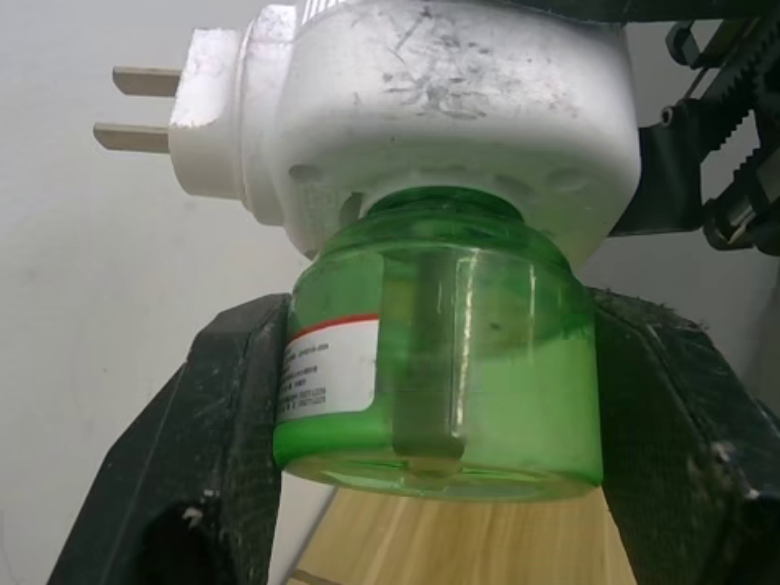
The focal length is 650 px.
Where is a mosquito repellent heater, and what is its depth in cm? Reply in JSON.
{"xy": [429, 89], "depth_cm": 7.3}
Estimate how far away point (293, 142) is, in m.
0.079
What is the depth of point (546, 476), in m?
0.070
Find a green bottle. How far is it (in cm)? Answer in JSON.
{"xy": [435, 366], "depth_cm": 6.9}
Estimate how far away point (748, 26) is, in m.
0.099
